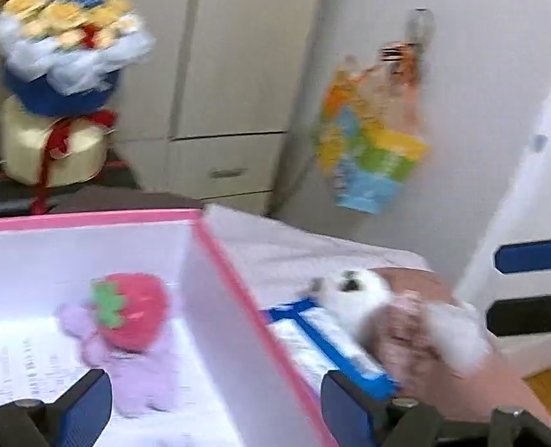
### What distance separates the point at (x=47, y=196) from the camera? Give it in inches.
31.2

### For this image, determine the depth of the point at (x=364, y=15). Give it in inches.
42.6

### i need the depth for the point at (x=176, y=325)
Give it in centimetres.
43.0

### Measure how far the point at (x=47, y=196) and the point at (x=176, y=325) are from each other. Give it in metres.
0.500

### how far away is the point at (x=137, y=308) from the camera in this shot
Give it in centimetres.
33.6

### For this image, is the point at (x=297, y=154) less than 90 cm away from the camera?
no

